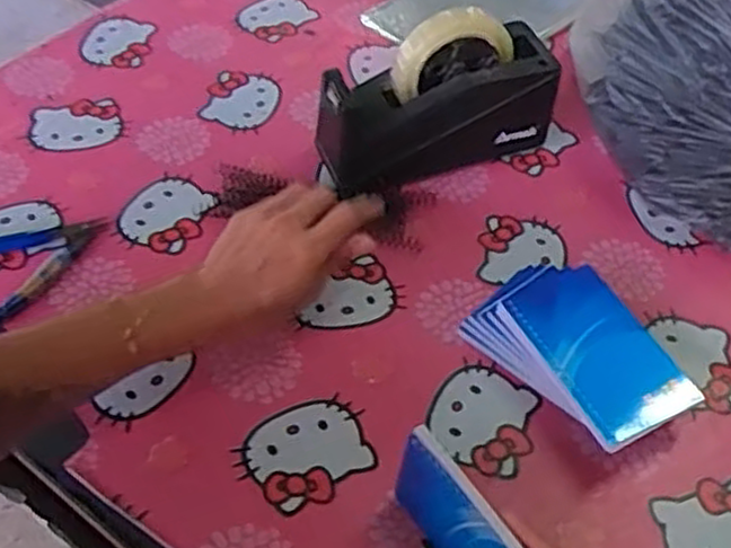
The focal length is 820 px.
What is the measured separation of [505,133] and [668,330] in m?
0.231

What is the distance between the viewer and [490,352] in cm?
61.3

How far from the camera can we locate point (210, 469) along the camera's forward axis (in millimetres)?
565

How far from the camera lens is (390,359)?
2.029 feet

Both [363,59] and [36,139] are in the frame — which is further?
[363,59]

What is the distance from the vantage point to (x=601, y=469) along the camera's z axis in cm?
56.3

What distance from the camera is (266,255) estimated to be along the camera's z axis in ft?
1.893

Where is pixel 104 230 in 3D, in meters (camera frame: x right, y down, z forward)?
(-0.224, -0.037, 0.708)

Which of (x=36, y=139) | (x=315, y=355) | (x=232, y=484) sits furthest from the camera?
(x=36, y=139)

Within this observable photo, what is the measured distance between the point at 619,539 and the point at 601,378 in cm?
10.7

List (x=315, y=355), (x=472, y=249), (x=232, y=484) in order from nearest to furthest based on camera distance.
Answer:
(x=232, y=484)
(x=315, y=355)
(x=472, y=249)

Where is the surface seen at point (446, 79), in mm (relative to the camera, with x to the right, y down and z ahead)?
(70, -168, 701)

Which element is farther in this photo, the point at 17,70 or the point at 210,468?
the point at 17,70

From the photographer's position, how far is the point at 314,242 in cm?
58.0

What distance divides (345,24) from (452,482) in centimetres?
59.4

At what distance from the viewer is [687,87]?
2.125 ft

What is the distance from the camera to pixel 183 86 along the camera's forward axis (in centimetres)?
82.9

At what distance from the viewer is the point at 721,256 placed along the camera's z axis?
0.684m

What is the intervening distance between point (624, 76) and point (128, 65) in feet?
1.647

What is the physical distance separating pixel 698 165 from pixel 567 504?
314 millimetres

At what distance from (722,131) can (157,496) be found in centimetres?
51.7

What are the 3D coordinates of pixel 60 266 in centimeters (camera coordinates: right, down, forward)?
(-24.9, -0.6, 67.5)
